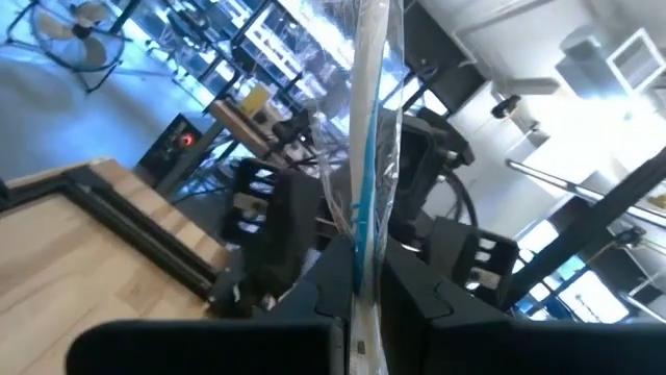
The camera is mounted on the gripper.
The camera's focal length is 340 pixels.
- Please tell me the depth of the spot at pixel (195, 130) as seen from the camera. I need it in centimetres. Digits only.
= 228.6
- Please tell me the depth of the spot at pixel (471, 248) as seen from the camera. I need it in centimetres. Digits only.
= 19.7
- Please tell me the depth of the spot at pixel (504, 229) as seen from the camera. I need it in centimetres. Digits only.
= 415.0
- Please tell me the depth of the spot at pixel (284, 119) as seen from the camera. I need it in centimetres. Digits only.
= 202.4
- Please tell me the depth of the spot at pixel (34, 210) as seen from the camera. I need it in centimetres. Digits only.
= 49.2
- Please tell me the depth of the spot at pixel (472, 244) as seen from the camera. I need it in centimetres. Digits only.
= 19.7
